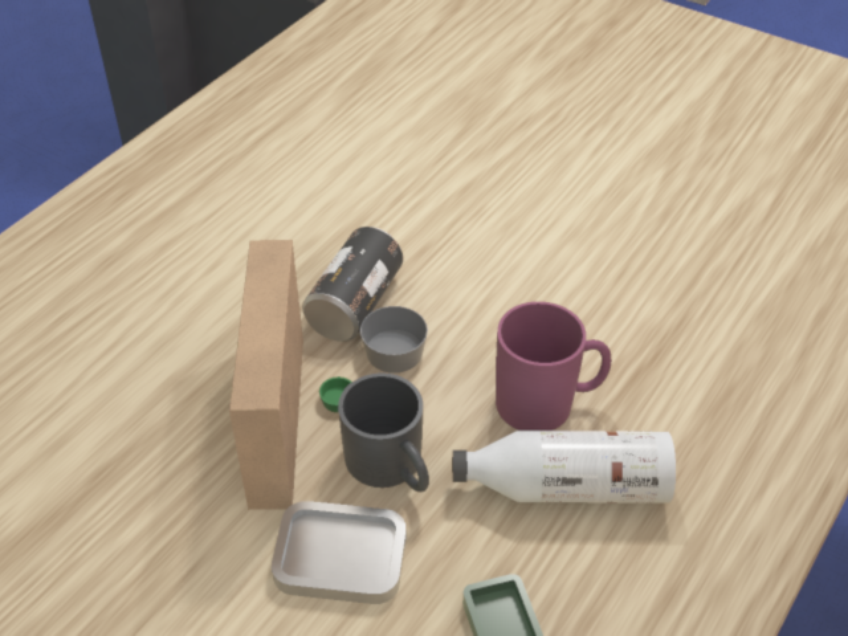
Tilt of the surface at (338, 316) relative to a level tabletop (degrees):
89°
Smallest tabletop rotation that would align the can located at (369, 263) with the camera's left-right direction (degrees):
67°
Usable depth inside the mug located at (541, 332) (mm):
102 mm
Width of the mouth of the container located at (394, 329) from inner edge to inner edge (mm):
67 mm
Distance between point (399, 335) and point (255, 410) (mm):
286 mm
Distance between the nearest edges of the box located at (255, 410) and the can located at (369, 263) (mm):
11 mm
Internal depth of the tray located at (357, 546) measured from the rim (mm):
9 mm
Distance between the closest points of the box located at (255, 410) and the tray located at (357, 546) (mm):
6 mm
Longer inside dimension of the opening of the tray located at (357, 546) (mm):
96 mm
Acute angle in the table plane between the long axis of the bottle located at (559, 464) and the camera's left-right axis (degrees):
0°
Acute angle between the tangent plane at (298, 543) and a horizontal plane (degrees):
0°
